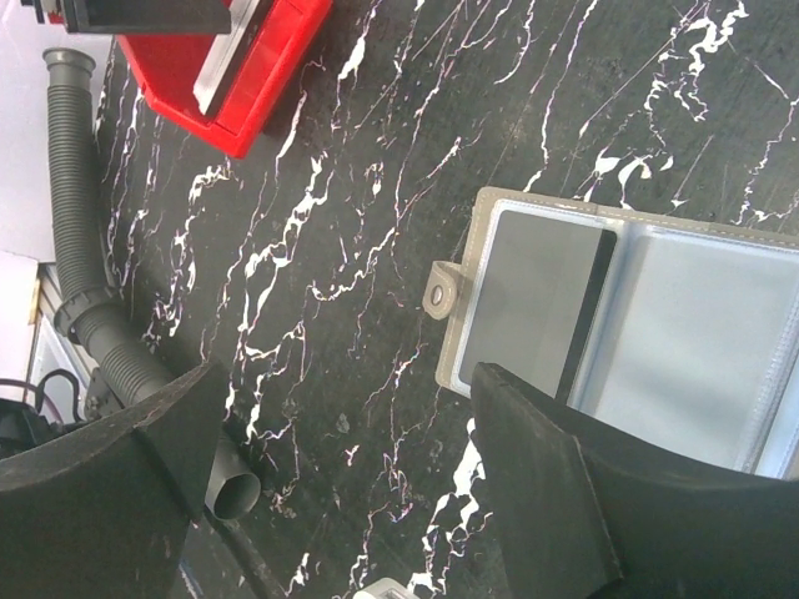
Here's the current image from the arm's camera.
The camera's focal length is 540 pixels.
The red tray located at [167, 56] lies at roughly 0.374 m from the camera.
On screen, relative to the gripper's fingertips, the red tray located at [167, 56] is higher.
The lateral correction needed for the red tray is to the left.
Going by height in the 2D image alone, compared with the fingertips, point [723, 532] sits lower.
